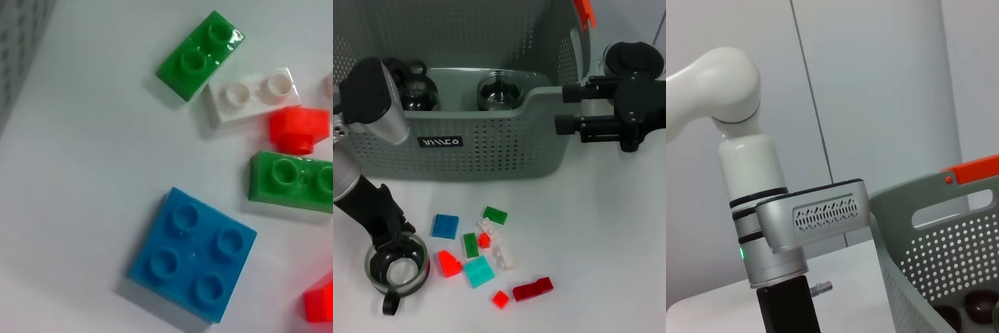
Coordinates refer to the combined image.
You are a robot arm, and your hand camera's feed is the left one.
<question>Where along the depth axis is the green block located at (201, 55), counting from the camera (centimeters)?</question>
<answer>23.3 centimeters</answer>
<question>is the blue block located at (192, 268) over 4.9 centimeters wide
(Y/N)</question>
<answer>N</answer>
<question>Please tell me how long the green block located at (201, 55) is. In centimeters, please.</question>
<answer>3.2 centimeters</answer>
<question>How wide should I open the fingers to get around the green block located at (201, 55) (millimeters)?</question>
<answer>16 millimeters</answer>
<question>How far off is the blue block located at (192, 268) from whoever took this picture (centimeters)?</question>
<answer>20.8 centimeters</answer>
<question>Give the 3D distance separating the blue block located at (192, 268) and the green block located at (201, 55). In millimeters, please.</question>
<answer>72 millimeters</answer>
